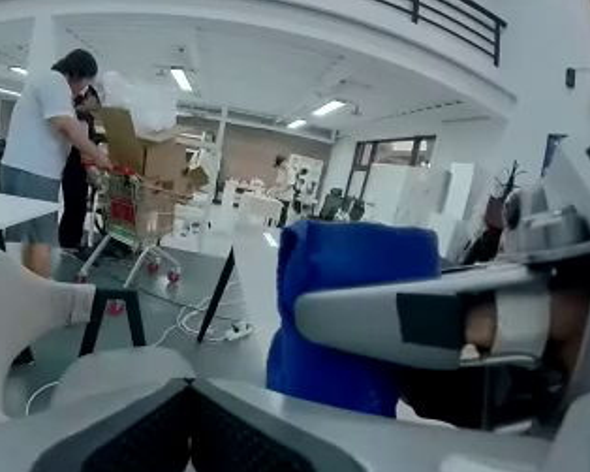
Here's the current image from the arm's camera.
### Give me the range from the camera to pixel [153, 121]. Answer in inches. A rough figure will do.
Roughly 50 inches from the viewpoint.

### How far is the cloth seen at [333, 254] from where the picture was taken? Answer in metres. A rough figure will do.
Estimated at 0.15 metres.

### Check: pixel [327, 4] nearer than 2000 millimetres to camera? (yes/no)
no

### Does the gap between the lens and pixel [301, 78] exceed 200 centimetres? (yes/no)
yes

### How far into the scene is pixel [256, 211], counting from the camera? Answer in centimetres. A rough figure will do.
About 525 centimetres.

